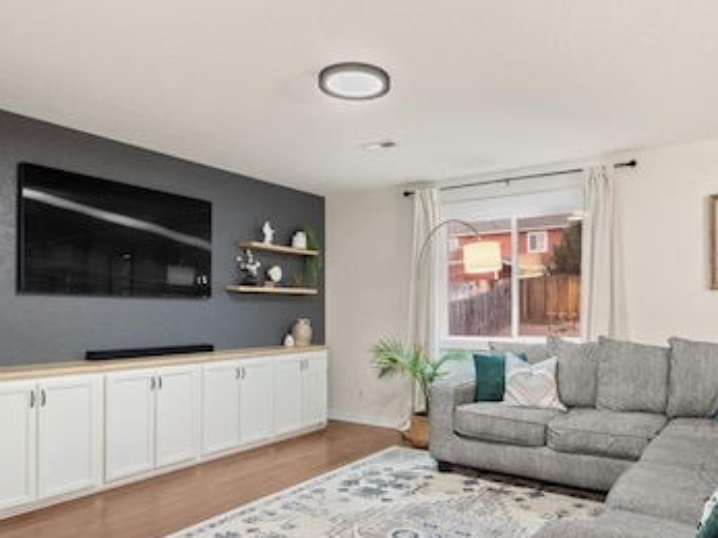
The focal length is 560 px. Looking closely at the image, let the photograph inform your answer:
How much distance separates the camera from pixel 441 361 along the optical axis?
4884 mm

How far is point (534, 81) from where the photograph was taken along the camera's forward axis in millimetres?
3067

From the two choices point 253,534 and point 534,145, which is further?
point 534,145

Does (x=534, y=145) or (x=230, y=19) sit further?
(x=534, y=145)

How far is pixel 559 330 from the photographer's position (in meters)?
4.81

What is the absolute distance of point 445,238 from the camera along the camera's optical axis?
18.1 ft

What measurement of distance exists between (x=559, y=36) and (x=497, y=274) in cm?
293

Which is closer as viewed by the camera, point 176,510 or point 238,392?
point 176,510

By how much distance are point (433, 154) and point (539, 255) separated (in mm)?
1398

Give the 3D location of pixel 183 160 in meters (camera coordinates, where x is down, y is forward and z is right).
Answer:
(-0.89, 4.88, -1.45)

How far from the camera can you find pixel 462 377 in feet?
14.0

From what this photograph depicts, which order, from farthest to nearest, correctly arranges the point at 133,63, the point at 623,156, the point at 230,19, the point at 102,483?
the point at 623,156
the point at 102,483
the point at 133,63
the point at 230,19

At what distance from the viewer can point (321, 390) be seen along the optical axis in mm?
5474

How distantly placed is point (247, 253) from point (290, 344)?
0.98 m

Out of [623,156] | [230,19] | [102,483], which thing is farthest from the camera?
[623,156]

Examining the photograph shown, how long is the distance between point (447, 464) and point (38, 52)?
3.47 metres

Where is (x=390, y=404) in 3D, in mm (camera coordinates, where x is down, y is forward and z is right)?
(1403, 5657, 337)

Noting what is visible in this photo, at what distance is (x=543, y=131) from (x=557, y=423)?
199 cm

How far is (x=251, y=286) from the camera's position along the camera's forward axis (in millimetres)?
5286

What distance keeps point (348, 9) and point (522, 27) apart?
30.1 inches

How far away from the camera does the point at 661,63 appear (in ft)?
9.19

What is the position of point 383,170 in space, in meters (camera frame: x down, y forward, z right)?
(-0.86, 5.07, 0.24)

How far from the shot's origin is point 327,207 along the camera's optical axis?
20.6ft
